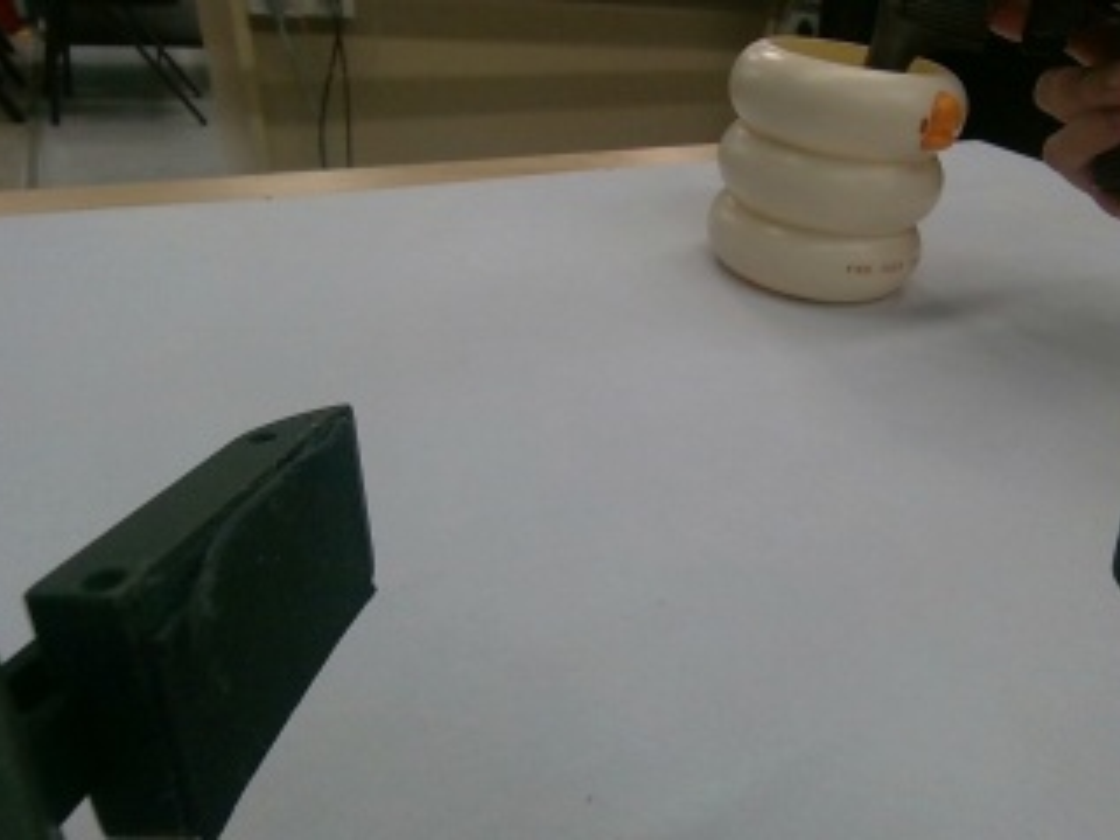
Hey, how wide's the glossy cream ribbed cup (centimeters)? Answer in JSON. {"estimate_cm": 9.7}
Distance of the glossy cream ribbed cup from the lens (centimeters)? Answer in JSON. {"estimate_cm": 31.2}
